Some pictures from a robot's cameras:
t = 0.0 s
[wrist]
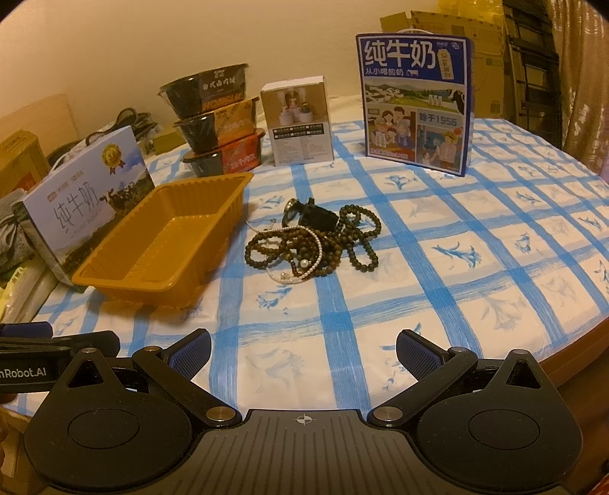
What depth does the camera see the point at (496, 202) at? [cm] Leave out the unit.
39.6
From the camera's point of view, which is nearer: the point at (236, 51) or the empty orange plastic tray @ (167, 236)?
empty orange plastic tray @ (167, 236)
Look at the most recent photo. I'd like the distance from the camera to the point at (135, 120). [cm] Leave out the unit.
100.8
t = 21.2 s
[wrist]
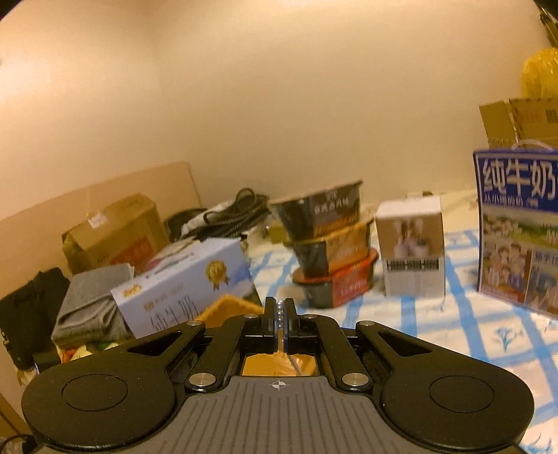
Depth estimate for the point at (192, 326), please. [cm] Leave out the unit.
8.5
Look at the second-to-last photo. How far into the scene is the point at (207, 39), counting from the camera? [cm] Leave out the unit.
93.8
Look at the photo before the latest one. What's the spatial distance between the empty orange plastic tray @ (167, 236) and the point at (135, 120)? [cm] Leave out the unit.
97.3
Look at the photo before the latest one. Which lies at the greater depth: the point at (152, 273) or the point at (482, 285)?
point at (152, 273)
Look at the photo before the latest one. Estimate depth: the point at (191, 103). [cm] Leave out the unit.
46.4
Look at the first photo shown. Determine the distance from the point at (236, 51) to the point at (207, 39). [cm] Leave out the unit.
15.4
